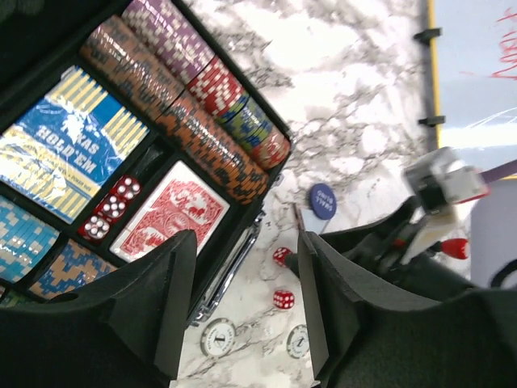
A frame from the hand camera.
Q: After going 0.067 m forward, am I still short of the case @ (40, 44)? Write 1 for yes and 0 for no.
A: 1
Q: Does the case @ (40, 44) lie left or right of the jaws?
A: left
Q: Please report the left/right offset of the red die @ (283, 298) from the gripper. In metres, please. Use signs: + is right.
A: +0.031
Q: Quick check: fingertips to the red die @ (283, 298), along the approach axis, how far (metres)?
A: 0.060
